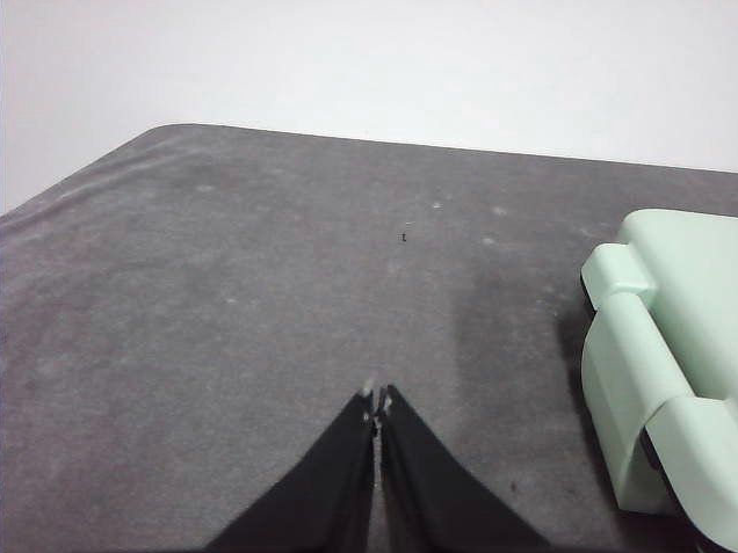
Tell me by how much the spot at (628, 130) is farther from the camera than the dark grey table located at (231, 324).
31.9 cm

Is the spot at (723, 460) nearer the camera than the spot at (468, 211), or is it the reverse?
the spot at (723, 460)

Give me the depth of the spot at (124, 366).
31.0 cm

